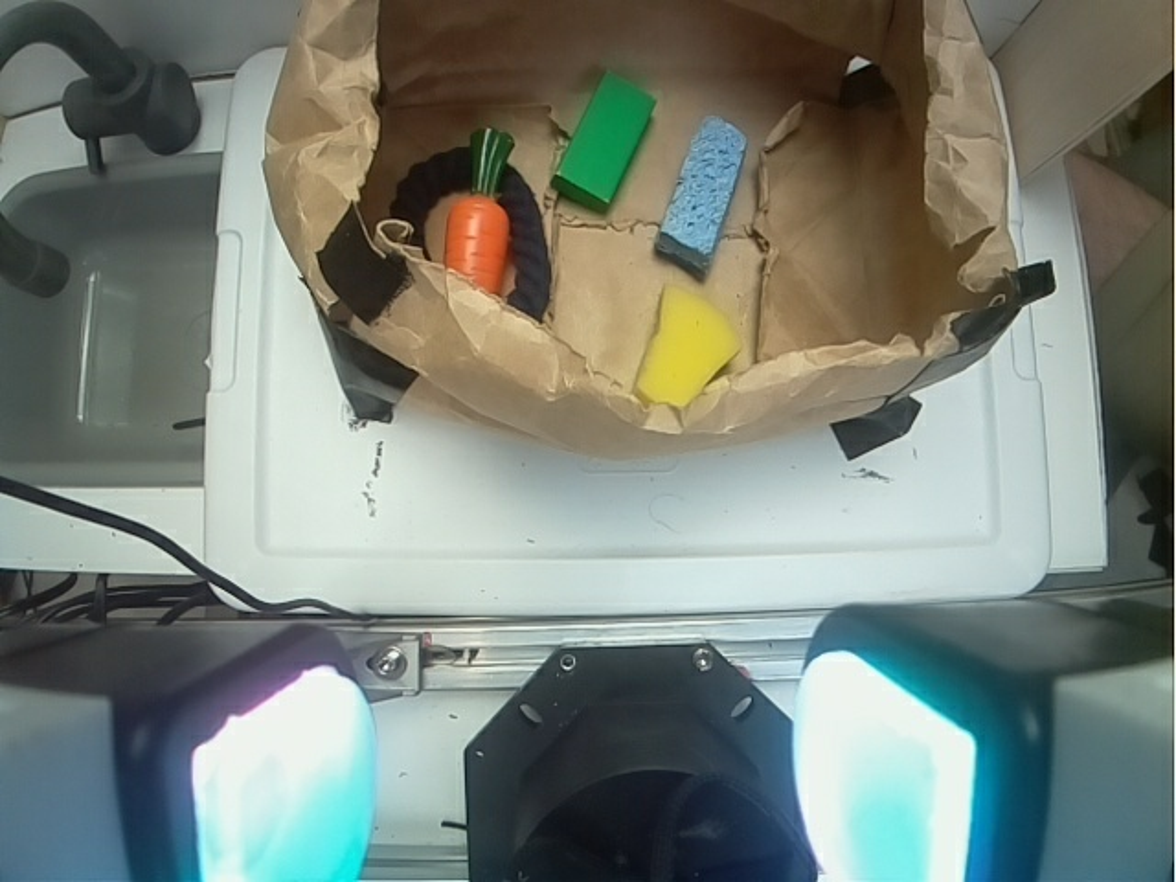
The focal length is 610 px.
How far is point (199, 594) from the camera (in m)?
0.30
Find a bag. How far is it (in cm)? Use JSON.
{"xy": [552, 395], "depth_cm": 17.0}
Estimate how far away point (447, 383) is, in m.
0.19
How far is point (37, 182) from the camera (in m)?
0.33
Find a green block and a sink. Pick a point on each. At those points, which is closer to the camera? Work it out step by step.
Green block: at (607, 136), depth ≈ 28.3 cm
Sink: at (111, 313), depth ≈ 37.2 cm
Compare the depths: 28.3 < 37.2
Closer: green block
